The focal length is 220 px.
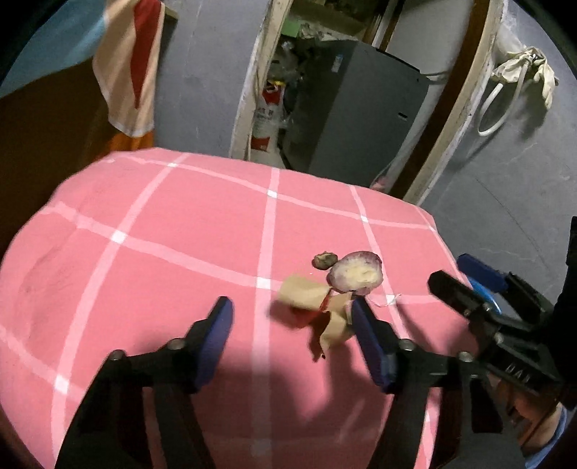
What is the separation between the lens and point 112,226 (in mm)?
117

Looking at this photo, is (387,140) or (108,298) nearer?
(108,298)

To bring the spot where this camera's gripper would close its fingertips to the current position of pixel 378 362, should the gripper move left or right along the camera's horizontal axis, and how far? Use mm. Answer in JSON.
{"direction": "right", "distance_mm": 34}

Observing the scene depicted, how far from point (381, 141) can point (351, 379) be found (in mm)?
1155

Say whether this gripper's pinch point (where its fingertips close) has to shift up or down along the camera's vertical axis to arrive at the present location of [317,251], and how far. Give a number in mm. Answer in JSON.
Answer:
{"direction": "up", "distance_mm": 28}

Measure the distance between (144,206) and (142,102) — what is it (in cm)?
30.4

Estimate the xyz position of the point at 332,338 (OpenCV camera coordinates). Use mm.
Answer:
(23, 51, 109)

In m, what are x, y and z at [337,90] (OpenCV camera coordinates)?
(0.204, -0.655, 0.767)

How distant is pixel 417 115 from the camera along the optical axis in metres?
0.894

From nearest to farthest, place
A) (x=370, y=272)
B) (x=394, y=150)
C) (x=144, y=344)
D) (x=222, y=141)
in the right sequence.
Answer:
(x=144, y=344), (x=370, y=272), (x=222, y=141), (x=394, y=150)

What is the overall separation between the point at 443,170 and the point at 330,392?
926 millimetres

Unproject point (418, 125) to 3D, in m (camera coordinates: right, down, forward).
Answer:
(0.686, -0.628, 0.913)

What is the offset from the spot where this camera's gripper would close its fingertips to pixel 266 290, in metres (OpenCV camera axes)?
(-0.015, -0.004, 0.012)

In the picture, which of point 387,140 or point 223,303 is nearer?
point 223,303

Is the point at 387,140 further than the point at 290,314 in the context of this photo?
Yes

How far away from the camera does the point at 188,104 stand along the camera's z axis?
434 millimetres

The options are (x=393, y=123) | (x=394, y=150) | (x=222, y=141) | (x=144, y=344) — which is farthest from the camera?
(x=394, y=150)

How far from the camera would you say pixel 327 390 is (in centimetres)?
10.2

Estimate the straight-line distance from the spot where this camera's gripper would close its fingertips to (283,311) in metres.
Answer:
0.010

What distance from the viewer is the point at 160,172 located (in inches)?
6.78

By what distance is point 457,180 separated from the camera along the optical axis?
0.700m

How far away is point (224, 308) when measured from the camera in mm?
103

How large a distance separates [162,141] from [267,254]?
0.542 m

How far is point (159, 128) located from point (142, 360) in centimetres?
59.9

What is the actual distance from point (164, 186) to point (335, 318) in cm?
16.5

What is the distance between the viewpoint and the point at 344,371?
11.3cm

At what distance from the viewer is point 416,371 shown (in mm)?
58
